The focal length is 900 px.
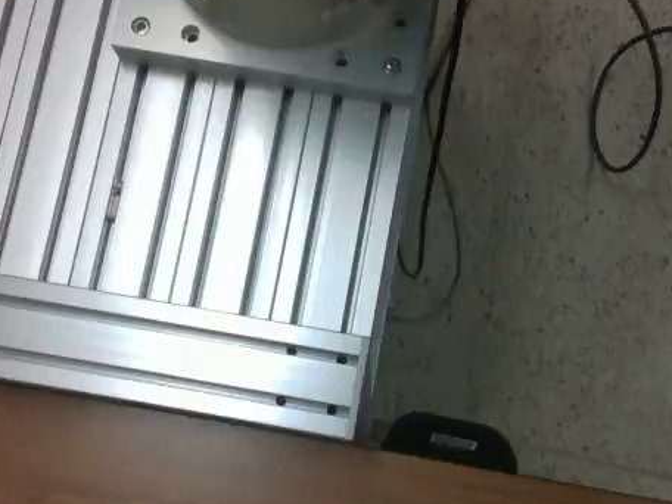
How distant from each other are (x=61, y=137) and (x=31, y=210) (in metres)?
0.047

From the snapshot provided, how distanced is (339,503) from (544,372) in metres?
0.771

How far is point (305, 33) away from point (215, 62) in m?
0.056

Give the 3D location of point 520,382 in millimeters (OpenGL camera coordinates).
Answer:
(261, -184, -1263)

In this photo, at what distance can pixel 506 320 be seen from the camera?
4.211ft

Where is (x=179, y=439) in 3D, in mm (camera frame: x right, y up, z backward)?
(-99, -118, -564)

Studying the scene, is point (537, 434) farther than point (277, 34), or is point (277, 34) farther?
point (537, 434)

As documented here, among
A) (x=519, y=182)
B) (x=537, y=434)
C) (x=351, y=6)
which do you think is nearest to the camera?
(x=351, y=6)

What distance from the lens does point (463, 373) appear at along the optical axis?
1.269m

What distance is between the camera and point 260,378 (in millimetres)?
509

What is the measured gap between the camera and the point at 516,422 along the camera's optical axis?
1.252 metres

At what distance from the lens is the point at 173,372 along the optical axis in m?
0.511

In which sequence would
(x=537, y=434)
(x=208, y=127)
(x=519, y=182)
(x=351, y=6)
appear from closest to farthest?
1. (x=351, y=6)
2. (x=208, y=127)
3. (x=537, y=434)
4. (x=519, y=182)

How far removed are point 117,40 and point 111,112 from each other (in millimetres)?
42

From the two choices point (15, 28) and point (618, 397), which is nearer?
point (15, 28)

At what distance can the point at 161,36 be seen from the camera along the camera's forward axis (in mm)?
534

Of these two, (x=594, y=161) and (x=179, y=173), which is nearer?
(x=179, y=173)

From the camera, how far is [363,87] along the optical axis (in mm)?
527

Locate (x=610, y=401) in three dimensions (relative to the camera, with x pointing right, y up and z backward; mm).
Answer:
(384, -209, -1254)

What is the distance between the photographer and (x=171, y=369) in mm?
512

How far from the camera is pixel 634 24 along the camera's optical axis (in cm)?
138.0

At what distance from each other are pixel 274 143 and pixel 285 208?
4.0 cm

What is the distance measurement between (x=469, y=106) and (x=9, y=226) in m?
0.934
